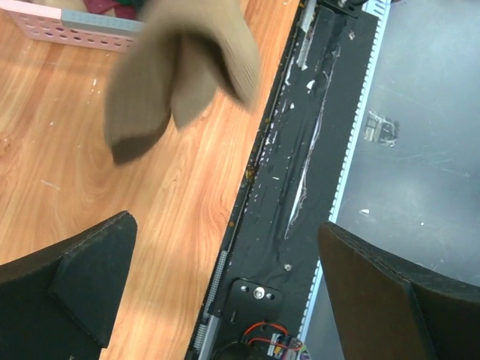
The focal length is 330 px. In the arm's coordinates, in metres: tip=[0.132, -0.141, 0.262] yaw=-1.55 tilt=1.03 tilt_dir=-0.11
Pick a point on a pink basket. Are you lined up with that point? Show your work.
Pink basket: at (49, 24)
Where the gripper would land if lowered vertically: (179, 226)
Offset right in the image ≈ -0.148 m
Offset up in the image ≈ 0.204 m
Image right, in the arm's axes = (cos(yaw), sin(yaw)) = (cos(-1.55), sin(-1.55)) = (0.021, -1.000)
Image up, in the arm's axes = (-sin(yaw), cos(yaw)) = (1.000, 0.021)
Move = offset right × image right + offset up × image up = -0.148 × (0.021, -1.000) + 0.204 × (1.000, 0.021) = (0.201, 0.152) m
New position = tip + move = (0.132, -0.141) + (0.201, 0.152) = (0.333, 0.011) m
Distance to move = √(0.201² + 0.152²) = 0.252 m
Lined up (within 0.02 m)? 0.252 ≥ 0.02, so no
